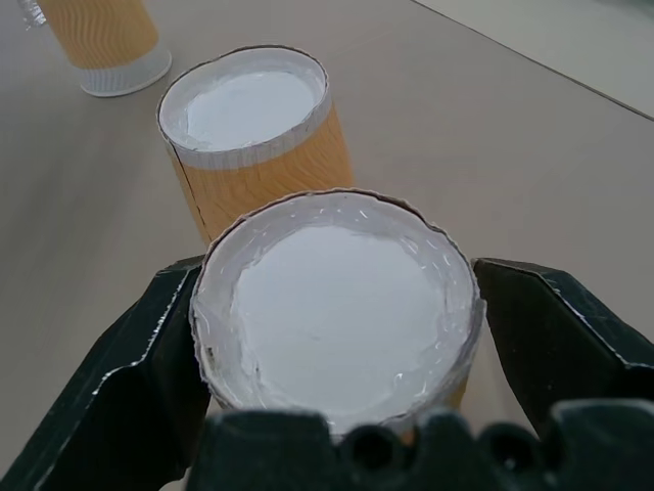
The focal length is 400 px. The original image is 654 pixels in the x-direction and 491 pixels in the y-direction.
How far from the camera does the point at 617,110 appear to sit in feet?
0.721

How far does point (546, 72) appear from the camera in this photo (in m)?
0.250

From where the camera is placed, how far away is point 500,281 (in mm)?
87

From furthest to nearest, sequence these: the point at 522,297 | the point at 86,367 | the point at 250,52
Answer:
the point at 250,52
the point at 522,297
the point at 86,367

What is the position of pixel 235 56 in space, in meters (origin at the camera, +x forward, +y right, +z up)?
(0.135, -0.029, 0.062)

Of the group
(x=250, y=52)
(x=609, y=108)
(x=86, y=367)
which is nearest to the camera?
(x=86, y=367)

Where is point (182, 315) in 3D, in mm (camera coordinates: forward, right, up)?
(71, -25, -13)

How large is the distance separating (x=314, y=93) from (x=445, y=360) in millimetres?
90

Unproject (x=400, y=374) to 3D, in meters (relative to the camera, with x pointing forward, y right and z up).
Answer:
(0.064, 0.012, -0.021)

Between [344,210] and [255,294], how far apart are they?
2.6cm

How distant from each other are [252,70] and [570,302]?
0.378ft

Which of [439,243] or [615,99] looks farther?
[615,99]

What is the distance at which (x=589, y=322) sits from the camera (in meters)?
0.064

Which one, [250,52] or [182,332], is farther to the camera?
[250,52]

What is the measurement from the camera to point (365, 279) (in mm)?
76

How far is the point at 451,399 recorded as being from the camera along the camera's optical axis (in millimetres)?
63

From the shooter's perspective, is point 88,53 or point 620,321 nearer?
point 620,321

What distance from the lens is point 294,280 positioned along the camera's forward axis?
76mm

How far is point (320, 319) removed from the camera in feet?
0.235

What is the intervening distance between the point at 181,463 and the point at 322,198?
0.055 meters

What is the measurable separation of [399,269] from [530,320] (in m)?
0.027

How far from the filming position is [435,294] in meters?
0.071

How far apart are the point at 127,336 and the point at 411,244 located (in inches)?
2.06
